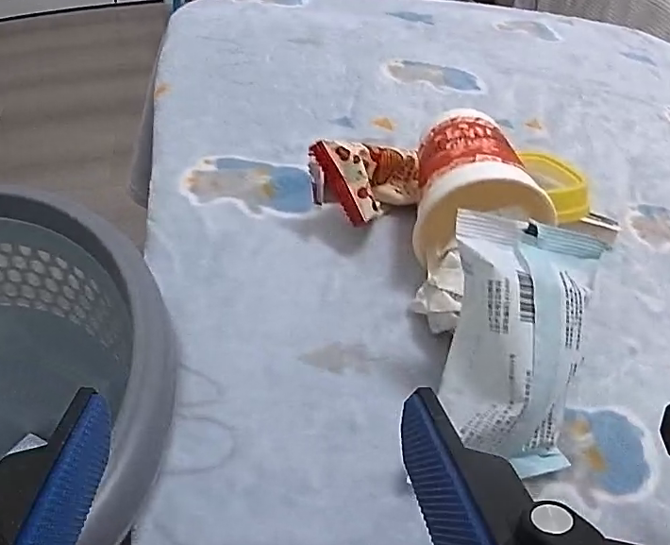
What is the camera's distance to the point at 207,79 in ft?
1.438

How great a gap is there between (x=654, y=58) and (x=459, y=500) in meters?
0.745

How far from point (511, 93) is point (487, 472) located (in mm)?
454

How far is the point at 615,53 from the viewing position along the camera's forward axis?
618mm

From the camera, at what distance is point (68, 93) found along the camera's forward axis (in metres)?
1.288

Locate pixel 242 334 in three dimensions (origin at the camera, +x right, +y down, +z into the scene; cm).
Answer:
(-4.3, 2.9, 26.6)

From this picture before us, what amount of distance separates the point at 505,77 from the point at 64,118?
3.503ft

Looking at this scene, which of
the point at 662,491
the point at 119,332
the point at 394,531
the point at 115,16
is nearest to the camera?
the point at 394,531

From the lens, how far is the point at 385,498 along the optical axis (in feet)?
0.711

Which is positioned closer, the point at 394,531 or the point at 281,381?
the point at 394,531

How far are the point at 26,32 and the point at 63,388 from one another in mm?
1638

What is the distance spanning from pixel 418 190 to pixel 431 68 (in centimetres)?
24.1

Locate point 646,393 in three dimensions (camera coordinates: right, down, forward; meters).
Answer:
(0.164, 0.062, 0.267)

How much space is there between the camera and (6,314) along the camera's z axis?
0.343 metres

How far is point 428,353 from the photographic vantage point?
271 millimetres

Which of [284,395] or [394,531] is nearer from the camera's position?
[394,531]

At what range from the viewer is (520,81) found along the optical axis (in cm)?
50.3

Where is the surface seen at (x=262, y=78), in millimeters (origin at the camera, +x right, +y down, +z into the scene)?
(-55, -155, 446)

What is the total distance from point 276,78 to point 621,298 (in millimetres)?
305

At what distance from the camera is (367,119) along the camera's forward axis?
0.417 m

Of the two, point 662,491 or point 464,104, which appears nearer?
point 662,491

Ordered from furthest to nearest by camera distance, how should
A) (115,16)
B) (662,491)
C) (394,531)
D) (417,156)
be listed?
(115,16)
(417,156)
(662,491)
(394,531)

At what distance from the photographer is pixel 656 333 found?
0.297 m
